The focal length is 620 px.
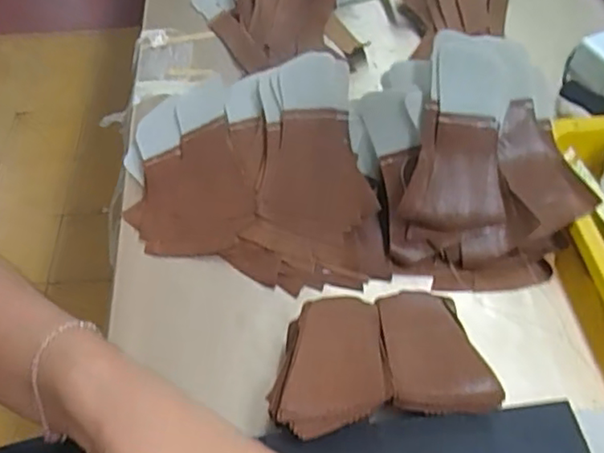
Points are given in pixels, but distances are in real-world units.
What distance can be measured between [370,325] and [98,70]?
1.484 metres

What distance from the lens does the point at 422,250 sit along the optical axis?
493mm

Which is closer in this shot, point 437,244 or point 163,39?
point 437,244

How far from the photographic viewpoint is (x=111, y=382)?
0.252m

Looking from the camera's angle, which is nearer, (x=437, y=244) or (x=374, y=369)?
(x=374, y=369)

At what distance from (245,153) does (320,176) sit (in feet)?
0.217

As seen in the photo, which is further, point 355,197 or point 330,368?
point 355,197

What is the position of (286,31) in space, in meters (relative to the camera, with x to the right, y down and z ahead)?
(-0.017, -0.205, 0.657)

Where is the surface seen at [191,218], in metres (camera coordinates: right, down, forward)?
(-0.092, -0.007, 0.515)

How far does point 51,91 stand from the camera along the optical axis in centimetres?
169.8

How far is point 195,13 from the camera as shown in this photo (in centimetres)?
72.6

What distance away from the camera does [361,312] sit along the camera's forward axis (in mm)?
420

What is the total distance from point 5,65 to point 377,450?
1.702m

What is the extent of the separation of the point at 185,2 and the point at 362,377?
1.787 ft

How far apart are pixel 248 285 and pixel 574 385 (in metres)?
0.241

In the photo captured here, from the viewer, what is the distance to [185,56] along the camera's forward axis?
0.669 m

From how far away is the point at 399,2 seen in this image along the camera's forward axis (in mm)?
710

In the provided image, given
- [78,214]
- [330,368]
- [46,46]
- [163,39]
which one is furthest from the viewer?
[46,46]

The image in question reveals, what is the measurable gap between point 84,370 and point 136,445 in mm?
42

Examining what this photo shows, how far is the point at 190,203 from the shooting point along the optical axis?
521 millimetres

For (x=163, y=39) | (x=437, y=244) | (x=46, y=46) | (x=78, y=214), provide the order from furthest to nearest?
(x=46, y=46)
(x=78, y=214)
(x=163, y=39)
(x=437, y=244)

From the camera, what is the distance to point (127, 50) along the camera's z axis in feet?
5.391

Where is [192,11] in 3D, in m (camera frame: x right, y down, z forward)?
(-0.131, -0.256, 0.737)
